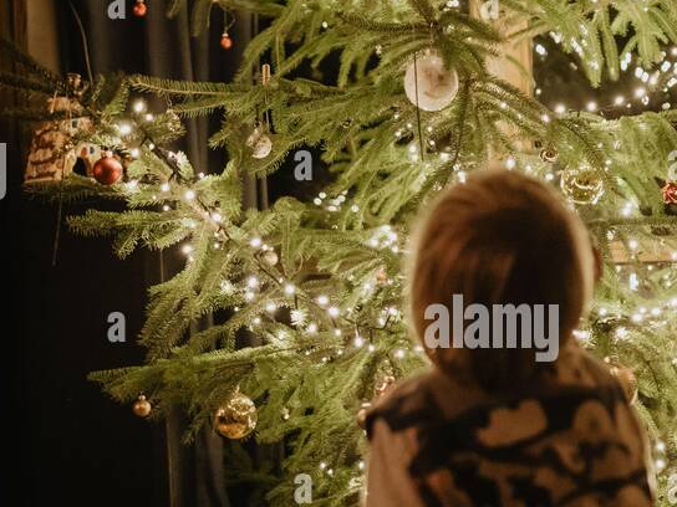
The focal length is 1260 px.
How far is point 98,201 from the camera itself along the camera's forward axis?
312 centimetres

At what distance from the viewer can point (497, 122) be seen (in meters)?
2.76

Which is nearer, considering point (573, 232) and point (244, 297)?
point (573, 232)

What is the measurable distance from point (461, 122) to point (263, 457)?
4.89ft

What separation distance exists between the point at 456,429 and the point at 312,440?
1428mm

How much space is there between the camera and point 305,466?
260 centimetres

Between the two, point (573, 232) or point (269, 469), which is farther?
point (269, 469)

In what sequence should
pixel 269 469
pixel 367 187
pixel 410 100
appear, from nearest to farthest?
pixel 410 100 < pixel 367 187 < pixel 269 469

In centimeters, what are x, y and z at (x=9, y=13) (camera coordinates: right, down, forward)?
(-81, -59, 334)

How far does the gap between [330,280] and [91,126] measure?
1.89ft

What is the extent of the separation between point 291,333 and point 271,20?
1.22 m

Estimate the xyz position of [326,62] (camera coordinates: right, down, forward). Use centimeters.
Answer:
(-3, -57, 387)

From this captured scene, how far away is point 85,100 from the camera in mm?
2638

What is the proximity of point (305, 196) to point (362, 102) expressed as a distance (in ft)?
4.11

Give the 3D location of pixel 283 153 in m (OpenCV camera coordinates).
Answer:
(-0.11, -0.20, 2.66)

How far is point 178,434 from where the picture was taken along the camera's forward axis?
3172 millimetres

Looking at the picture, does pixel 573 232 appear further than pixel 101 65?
No

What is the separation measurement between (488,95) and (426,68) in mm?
166

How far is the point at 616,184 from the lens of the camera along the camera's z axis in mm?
2590

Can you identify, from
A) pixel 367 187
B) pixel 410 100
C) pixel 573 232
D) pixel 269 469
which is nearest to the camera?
pixel 573 232

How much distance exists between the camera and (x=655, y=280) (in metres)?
2.74

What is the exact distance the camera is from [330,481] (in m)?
2.52

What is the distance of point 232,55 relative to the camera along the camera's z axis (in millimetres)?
3499
